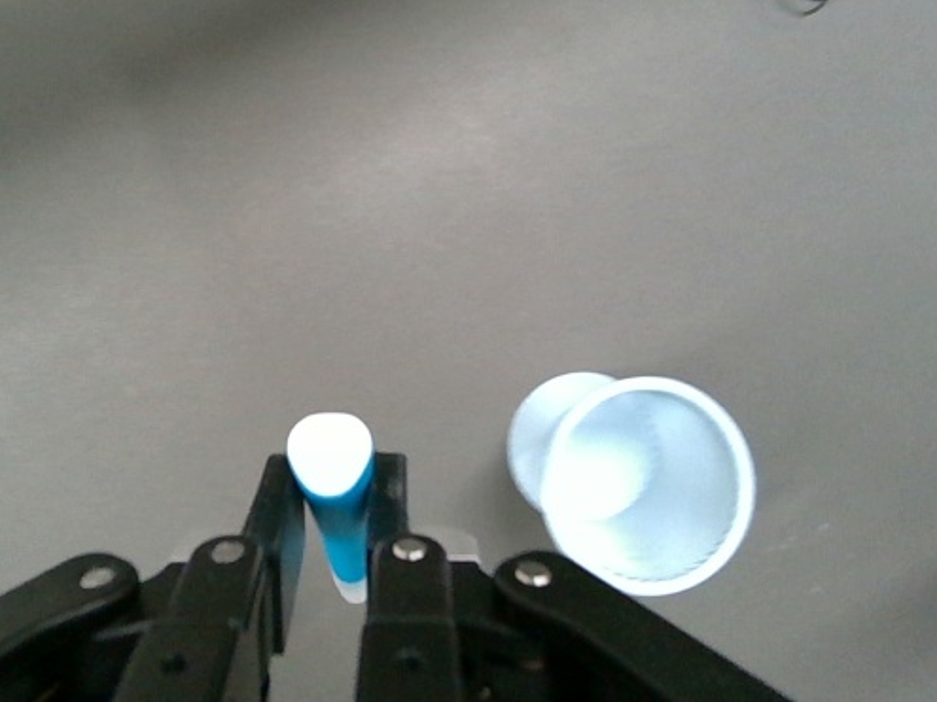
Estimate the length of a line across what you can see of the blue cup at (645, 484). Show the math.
Actual size ~ 12.1 cm
Edge pixels: (515, 484), (754, 484)
Size in the image = 754 - 515 = 239 px
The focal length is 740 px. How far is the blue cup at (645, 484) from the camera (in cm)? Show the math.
Depth = focal length * actual size / size in the image = 740 * 12.1 / 239 = 37.5 cm
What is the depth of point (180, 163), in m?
0.41
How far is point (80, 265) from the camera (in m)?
0.41
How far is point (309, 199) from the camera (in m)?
0.41
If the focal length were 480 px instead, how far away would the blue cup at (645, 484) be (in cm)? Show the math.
Depth = focal length * actual size / size in the image = 480 * 12.1 / 239 = 24.3 cm
